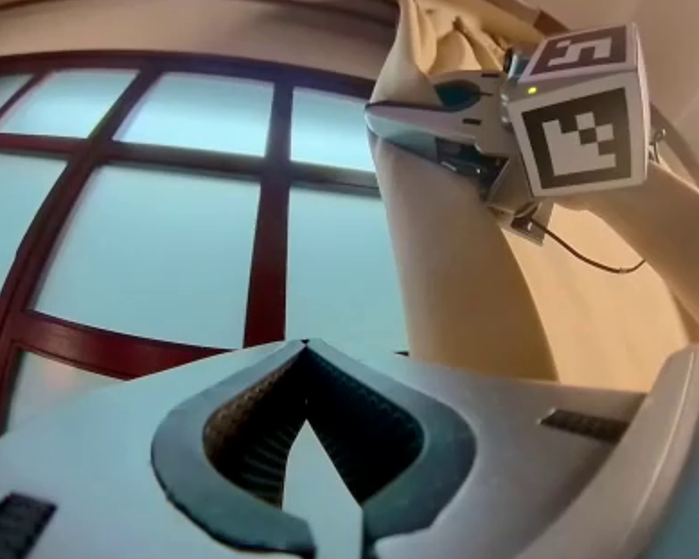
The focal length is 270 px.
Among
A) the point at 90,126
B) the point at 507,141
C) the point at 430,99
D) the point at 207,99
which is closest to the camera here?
the point at 507,141

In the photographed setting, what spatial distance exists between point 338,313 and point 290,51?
0.58 meters

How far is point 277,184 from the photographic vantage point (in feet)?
1.08

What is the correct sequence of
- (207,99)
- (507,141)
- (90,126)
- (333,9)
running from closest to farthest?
1. (507,141)
2. (90,126)
3. (207,99)
4. (333,9)

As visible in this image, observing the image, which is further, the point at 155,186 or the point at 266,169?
the point at 266,169

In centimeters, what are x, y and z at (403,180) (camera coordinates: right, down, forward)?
(4.1, -7.0, 18.9)

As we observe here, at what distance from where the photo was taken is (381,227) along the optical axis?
364 mm

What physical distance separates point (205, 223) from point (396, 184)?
8.59 inches

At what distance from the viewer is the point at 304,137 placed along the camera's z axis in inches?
14.97

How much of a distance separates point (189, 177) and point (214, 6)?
68.6 centimetres

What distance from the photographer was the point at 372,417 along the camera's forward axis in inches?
3.35

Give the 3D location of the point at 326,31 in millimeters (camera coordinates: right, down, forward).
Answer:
(-41, -680, 548)

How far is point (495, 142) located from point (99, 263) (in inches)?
14.51

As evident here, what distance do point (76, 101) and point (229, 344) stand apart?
489 mm

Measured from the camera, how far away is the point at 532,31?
1.824ft

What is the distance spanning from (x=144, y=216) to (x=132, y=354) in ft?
0.51

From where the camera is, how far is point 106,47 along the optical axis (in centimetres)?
29.2

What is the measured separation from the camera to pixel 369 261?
33.6cm

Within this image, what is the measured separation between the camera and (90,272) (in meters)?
0.21

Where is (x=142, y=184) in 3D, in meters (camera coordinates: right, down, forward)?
(-0.256, -0.106, 0.262)

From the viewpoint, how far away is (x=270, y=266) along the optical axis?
0.29 meters

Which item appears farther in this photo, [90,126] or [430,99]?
[90,126]
